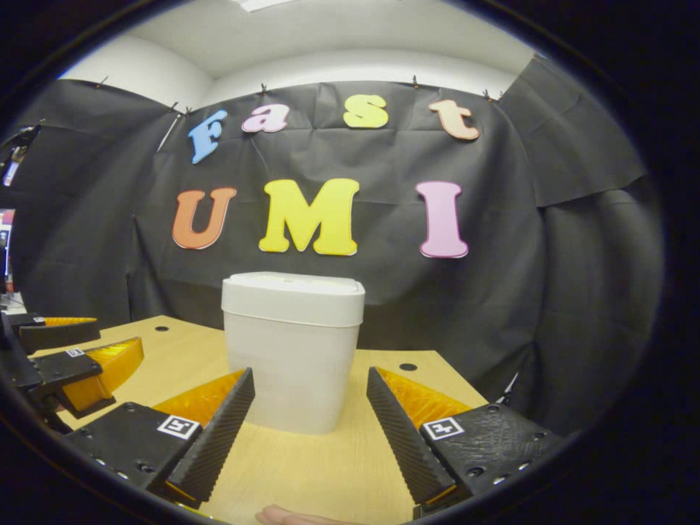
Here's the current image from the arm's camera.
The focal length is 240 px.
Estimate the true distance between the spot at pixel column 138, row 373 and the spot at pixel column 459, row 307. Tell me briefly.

Looks like 97.3 centimetres.

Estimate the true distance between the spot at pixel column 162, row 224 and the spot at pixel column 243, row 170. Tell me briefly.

Looks like 45.7 centimetres.

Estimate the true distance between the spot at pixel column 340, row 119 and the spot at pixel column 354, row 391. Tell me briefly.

Looks like 106.7 centimetres.

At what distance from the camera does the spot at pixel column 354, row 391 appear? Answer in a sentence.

It's roughly 47.5 centimetres from the lens.

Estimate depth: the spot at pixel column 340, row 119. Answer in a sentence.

I'd estimate 79.8 centimetres.

